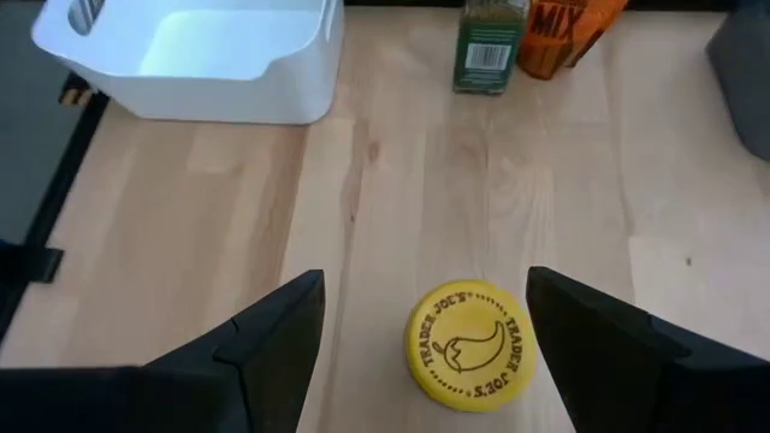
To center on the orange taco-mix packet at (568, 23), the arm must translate right.
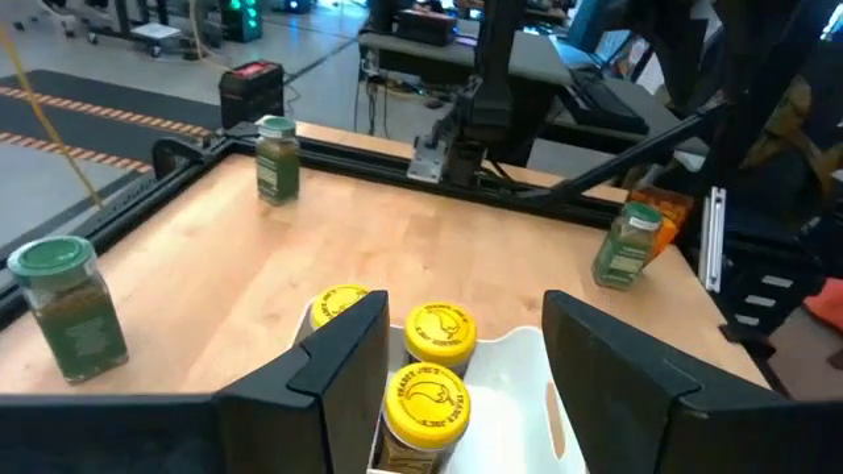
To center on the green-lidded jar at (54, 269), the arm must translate left.
